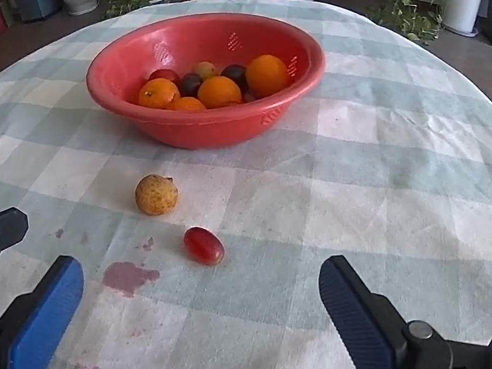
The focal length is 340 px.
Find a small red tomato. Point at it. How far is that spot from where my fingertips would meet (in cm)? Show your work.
Where the fingertips would meet: at (202, 261), depth ≈ 12.9 cm
Small red tomato: at (202, 244), depth ≈ 19.1 cm
Forward = object depth - fingertip depth = 19.1 - 12.9 = 6.2 cm
Right of the fingertips ≈ 0.1 cm
Down from the fingertips ≈ 0.7 cm
Distance = √(forward² + right² + down²) = √(6.2² + 0.1² + 0.7²) = 6.2 cm
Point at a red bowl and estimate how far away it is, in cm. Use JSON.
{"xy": [224, 38], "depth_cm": 34.0}
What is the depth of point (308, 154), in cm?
24.9
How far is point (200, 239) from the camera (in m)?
0.192
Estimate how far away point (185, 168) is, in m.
0.254
